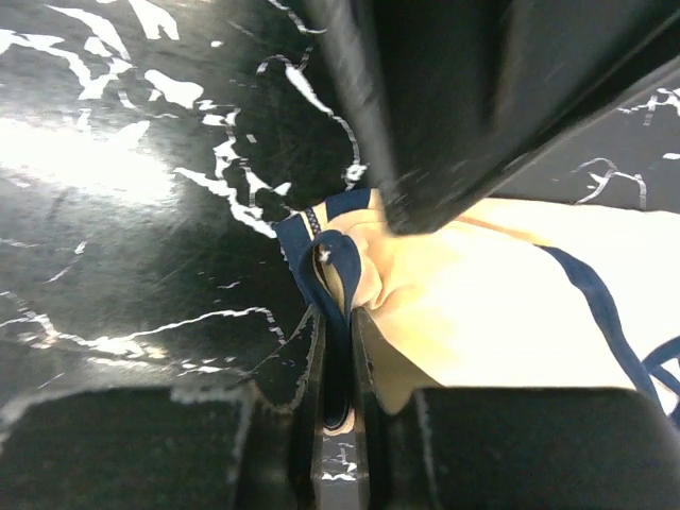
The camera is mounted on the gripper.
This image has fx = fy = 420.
Prompt: Along the viewing direction, how far away is point (481,209)?
Response: 6.3 inches.

Prompt: Work out whether point (575,447) or the underwear at (499,319) is the more distant one.
Response: The underwear at (499,319) lies farther out.

Prompt: From the camera, how far is point (357,347)?
Response: Roughly 4.1 inches from the viewpoint.

Prompt: How far does the camera sit from point (281,269)?
Response: It's 5.7 inches away.

Prompt: depth of point (152,260)
Response: It's 5.2 inches away.

Prompt: Work out how far point (152,260) is from point (197,55).
Response: Around 2.5 inches, point to point.

